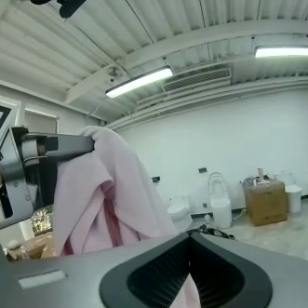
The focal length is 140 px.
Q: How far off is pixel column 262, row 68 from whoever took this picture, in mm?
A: 2023 mm from the camera.
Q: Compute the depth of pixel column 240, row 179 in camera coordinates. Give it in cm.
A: I'd estimate 244.5 cm.
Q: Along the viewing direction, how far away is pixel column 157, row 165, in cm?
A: Roughly 330.0 cm from the viewpoint.
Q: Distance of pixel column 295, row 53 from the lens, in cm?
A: 110.5 cm.
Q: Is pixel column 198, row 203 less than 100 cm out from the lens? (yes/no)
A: no
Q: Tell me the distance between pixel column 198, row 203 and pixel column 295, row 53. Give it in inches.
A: 127.6 in
